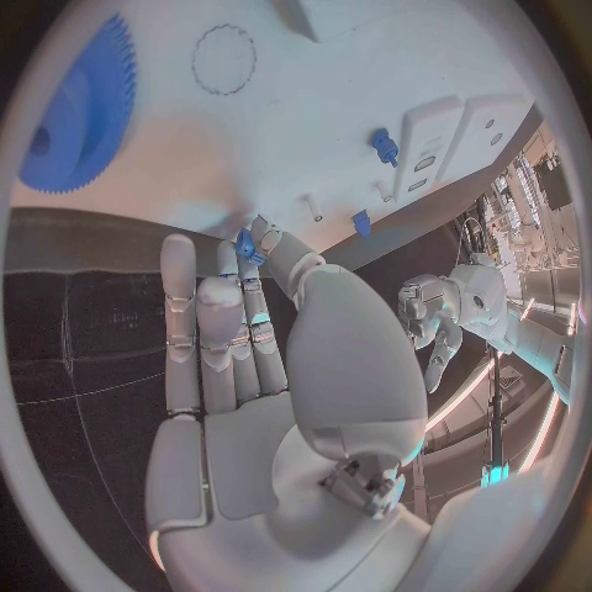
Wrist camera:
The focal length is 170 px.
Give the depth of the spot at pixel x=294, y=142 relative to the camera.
It's roughly 3.2 in from the lens.
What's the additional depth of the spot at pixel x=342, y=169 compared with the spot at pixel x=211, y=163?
Close to 1.6 in.
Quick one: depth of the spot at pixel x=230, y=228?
Looks like 5.3 in.
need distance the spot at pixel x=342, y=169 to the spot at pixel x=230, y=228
~4.0 in
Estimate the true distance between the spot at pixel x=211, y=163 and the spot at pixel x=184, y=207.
Roughly 1.4 in in a straight line.
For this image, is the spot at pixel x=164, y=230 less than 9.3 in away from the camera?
Yes
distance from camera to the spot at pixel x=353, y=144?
Close to 3.6 in.
